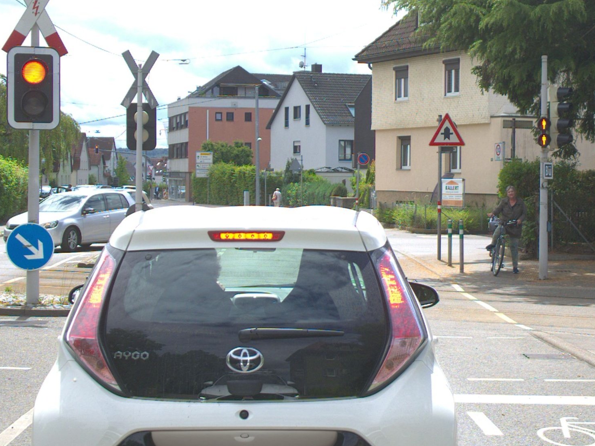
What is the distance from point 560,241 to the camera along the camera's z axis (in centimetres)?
2888

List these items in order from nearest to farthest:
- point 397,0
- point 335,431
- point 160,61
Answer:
point 335,431 < point 397,0 < point 160,61

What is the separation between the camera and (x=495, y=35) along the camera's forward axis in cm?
2760

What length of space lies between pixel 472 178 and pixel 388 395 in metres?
45.3

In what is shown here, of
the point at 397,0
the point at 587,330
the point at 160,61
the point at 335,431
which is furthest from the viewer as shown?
the point at 160,61

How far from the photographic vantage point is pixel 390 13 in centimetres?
2752

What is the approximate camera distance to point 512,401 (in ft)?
35.3

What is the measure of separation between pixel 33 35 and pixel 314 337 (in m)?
12.9

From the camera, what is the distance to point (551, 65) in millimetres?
26308

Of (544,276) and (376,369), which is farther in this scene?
(544,276)

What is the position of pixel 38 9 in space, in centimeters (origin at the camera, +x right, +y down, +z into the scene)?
(-323, -265, 1733)

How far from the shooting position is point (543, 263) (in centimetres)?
2811

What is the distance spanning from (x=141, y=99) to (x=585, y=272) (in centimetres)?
1015

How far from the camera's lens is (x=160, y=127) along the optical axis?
98.8 ft

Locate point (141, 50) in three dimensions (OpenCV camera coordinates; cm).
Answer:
(-335, -368, 2982)

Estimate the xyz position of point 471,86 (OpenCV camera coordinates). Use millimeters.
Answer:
(6545, -5088, 52128)

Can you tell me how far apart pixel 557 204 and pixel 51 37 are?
10.1 meters

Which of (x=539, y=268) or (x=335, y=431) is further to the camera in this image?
(x=539, y=268)

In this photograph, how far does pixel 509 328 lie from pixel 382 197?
4495cm

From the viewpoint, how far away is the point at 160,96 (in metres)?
29.9

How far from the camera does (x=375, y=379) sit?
16.7ft

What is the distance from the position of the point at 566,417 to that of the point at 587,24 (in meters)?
17.2

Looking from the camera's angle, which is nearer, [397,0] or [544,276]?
[544,276]
